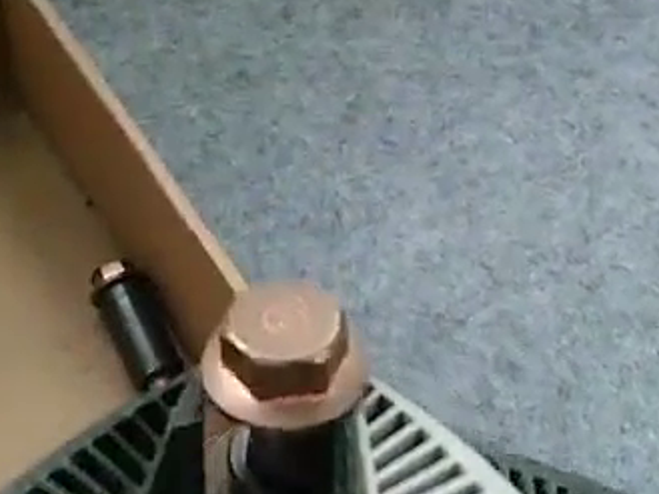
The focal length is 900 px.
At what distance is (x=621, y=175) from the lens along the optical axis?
39.1cm

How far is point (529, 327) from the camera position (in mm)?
341

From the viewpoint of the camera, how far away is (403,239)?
352mm

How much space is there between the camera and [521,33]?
1.403 feet

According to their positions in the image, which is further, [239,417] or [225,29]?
[225,29]

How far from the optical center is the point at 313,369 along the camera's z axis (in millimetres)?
111

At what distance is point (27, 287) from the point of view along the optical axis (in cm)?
30.7

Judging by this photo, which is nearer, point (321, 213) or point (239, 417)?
point (239, 417)

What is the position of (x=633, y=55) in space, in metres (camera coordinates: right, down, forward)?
(0.139, -0.088, 0.432)

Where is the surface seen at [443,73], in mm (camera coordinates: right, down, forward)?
(50, -77, 405)

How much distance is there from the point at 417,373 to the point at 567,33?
0.198 m

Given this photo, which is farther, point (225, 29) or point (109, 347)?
point (225, 29)

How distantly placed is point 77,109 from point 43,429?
108mm

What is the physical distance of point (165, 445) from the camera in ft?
0.362

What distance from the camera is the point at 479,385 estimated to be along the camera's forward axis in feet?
1.063

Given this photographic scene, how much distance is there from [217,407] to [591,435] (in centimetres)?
23.6

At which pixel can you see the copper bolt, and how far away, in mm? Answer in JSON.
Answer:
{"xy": [283, 351], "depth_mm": 111}
